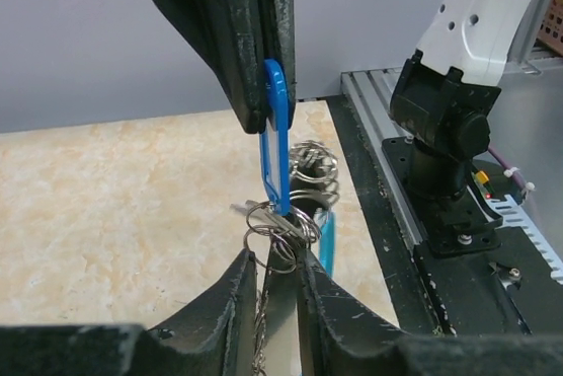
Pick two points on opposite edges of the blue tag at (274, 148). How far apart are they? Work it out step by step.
Real span ≈ 4.5 cm
Edge pixels: (273, 59), (276, 210)
Span in pixels = √((276 - 273)² + (210 - 59)²) = 151 px
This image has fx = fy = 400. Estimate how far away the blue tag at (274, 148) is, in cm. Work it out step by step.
Distance from the camera = focal length · real span / span in pixels = 400 · 4.5 / 151 = 11.9 cm
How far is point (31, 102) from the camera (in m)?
0.68
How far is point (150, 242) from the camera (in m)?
0.44
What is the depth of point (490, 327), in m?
0.33
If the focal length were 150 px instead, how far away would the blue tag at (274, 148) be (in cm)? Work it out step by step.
Distance from the camera = focal length · real span / span in pixels = 150 · 4.5 / 151 = 4.5 cm
